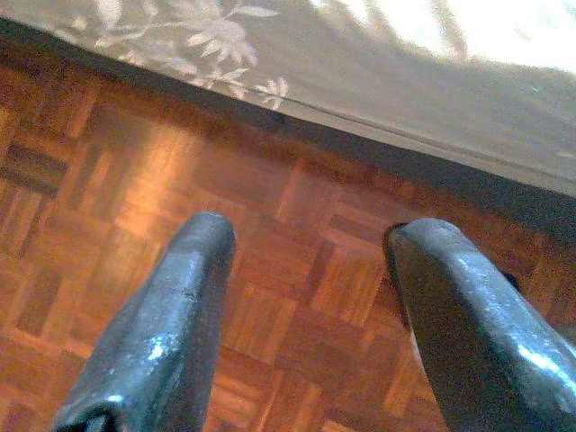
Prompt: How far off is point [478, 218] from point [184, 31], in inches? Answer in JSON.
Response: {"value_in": 22.6}

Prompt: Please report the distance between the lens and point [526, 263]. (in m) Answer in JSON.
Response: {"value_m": 0.662}

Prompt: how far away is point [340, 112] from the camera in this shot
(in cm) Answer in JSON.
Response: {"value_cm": 41.5}

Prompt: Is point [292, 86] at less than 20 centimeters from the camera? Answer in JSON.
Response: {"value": false}

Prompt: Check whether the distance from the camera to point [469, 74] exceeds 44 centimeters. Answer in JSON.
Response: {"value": false}

